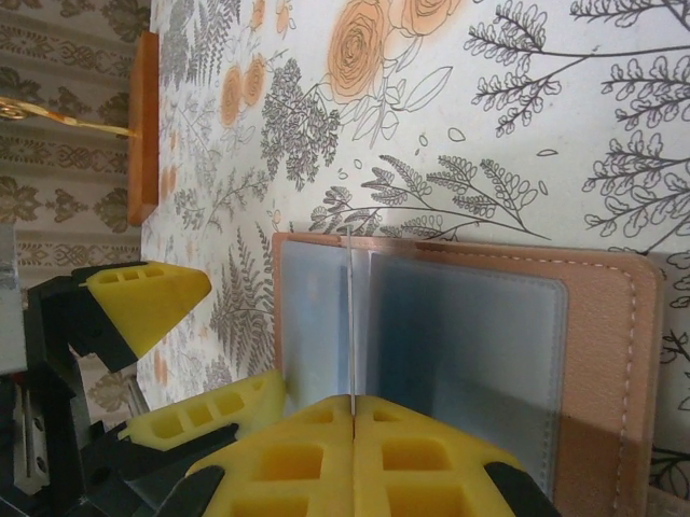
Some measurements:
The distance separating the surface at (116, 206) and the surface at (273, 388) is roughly 57.1 cm.
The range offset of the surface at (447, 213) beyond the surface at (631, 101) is 3.9 cm.
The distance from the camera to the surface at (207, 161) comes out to 32.4 cm.
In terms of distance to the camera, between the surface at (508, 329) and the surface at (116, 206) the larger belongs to the surface at (116, 206).
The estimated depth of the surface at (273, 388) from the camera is 17.5 cm.
